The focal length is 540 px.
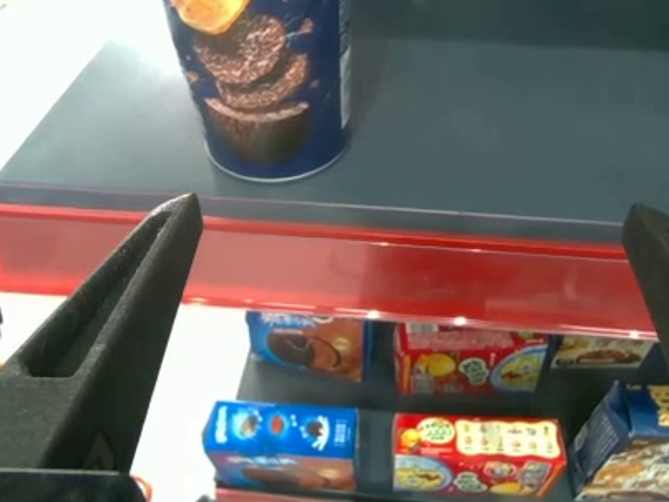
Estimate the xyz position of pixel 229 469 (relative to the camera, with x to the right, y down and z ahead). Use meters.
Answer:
(-0.095, 0.200, 0.502)

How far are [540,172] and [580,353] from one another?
1.351ft

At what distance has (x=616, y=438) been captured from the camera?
0.410 meters

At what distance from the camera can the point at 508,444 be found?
45.8 centimetres

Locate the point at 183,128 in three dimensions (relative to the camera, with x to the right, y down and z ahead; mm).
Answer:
(-69, -56, 252)

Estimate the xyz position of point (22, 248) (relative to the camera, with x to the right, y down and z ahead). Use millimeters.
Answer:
(-130, -1, 234)

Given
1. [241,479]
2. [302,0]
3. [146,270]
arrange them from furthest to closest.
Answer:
1. [241,479]
2. [302,0]
3. [146,270]

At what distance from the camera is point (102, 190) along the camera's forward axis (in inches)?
8.91

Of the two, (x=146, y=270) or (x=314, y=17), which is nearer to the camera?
(x=146, y=270)

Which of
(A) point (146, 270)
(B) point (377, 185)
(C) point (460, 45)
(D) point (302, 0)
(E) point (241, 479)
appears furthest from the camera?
(E) point (241, 479)

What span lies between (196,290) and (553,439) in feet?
1.199

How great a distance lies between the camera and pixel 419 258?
0.694 ft

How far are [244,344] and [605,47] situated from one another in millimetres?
479

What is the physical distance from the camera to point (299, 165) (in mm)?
222

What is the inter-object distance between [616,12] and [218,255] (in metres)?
0.268

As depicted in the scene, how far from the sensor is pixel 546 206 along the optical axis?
0.209 m

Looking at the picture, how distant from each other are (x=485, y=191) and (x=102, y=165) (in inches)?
6.36

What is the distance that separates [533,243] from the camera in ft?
0.671

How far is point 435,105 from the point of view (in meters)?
0.254

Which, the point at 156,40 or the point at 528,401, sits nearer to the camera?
the point at 156,40

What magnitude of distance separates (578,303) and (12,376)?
19.2cm

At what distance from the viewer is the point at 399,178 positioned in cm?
22.2

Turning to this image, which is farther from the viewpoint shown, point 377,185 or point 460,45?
point 460,45
